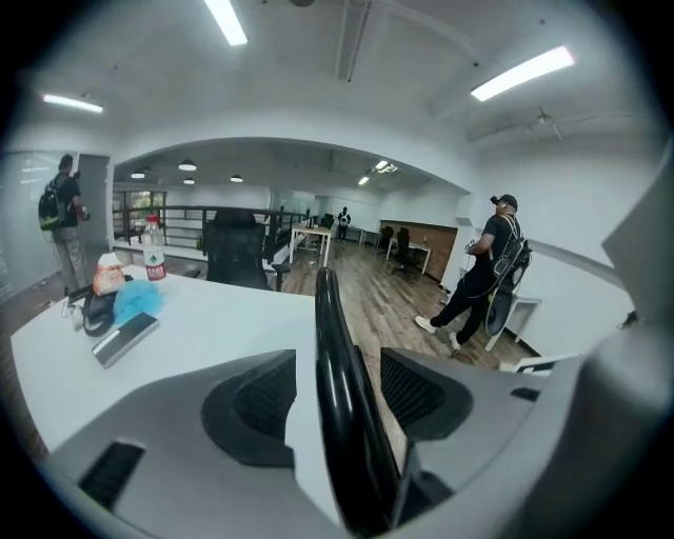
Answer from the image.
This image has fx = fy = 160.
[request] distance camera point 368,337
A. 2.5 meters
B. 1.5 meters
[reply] B
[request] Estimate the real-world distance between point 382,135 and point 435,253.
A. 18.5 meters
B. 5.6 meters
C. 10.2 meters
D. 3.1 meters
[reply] D
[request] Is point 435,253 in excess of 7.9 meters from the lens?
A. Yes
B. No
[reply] B
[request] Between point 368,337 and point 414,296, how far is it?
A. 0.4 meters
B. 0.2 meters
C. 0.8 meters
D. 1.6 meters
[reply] D
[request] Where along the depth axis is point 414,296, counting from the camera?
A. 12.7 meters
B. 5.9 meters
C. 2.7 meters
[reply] C
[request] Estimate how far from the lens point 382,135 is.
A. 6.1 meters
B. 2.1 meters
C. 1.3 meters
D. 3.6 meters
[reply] B
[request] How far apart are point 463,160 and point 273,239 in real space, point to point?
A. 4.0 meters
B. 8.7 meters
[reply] A
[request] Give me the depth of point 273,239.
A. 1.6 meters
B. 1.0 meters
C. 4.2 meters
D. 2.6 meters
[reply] D
